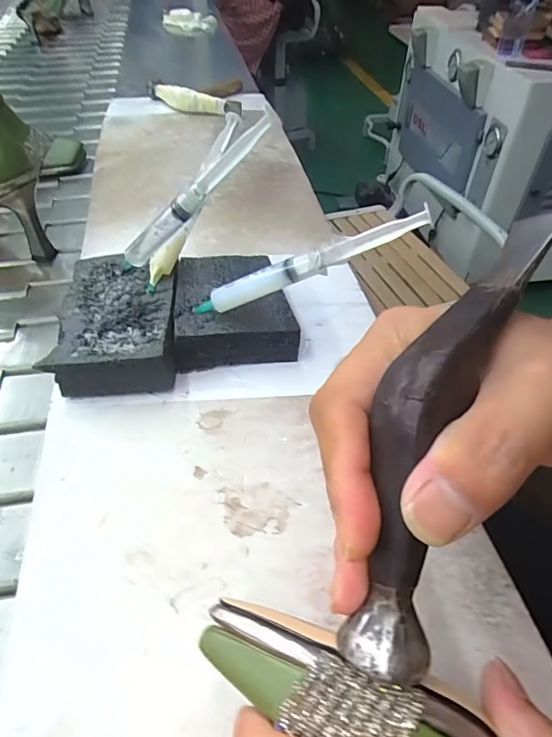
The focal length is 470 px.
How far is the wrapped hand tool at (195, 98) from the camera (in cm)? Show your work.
Opposite edges: (148, 91), (241, 112)
Physical size across the line of sight ≈ 14.4 cm
Size in the image = √((241 - 148)² + (112 - 91)²) = 95 px
Distance = focal length × physical size / size in the image = 470 × 14.4 / 95 = 71.2 cm
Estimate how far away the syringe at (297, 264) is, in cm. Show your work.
Opposite edges: (193, 310), (429, 214)
Physical size across the line of sight ≈ 16.4 cm
Size in the image = √((429 - 193)² + (310 - 214)²) = 255 px
Distance = focal length × physical size / size in the image = 470 × 16.4 / 255 = 30.2 cm
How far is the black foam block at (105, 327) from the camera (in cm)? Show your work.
Opposite edges: (108, 256), (108, 396)
Physical size across the line of sight ≈ 10.5 cm
Size in the image = 396 - 256 = 140 px
Distance = focal length × physical size / size in the image = 470 × 10.5 / 140 = 35.2 cm
